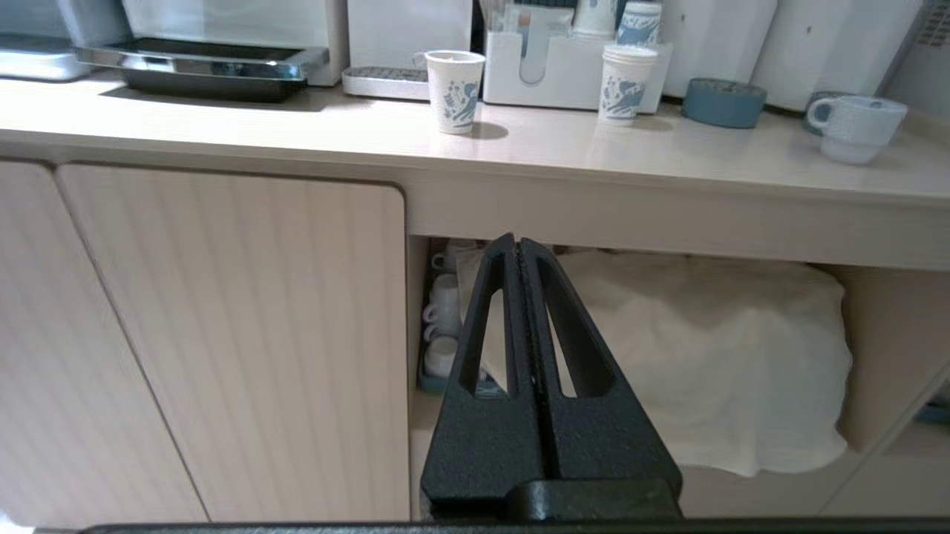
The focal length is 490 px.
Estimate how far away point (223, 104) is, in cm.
66.3
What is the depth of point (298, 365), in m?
0.718
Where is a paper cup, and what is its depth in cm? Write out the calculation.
Location: (453, 65)
Edges: (429, 92), (478, 92)
Span in the image = 478 - 429 = 49 px
Real span ≈ 6.0 cm
Distance from the camera = focal length * real span / span in the image = 490 * 6.0 / 49 = 60.0 cm
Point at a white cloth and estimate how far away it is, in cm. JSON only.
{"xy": [721, 328], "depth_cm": 81.9}
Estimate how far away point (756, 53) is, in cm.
81.3
